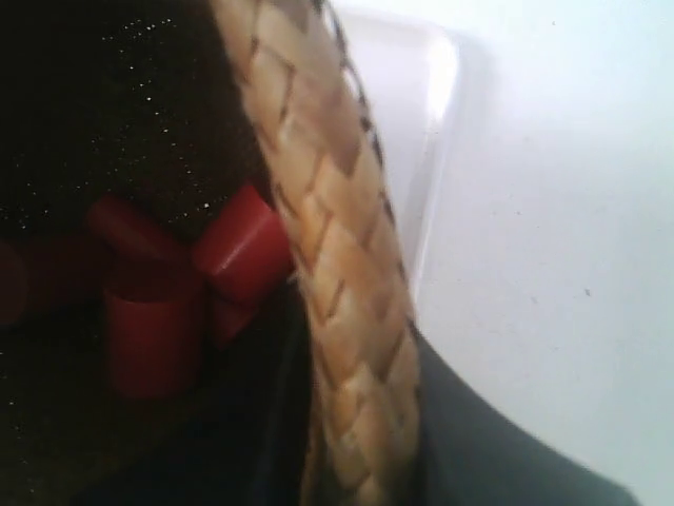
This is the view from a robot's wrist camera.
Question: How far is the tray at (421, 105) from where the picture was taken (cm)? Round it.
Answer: I'd say 32 centimetres.

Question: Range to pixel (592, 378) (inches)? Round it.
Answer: Roughly 12 inches from the viewpoint.

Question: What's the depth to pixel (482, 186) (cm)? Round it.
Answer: Maybe 31 centimetres.

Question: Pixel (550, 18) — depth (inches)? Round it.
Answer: Somewhere near 13 inches.

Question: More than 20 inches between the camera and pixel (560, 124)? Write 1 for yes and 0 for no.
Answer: 0

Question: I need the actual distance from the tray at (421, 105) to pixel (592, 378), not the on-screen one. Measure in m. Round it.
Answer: Best guess: 0.19 metres.

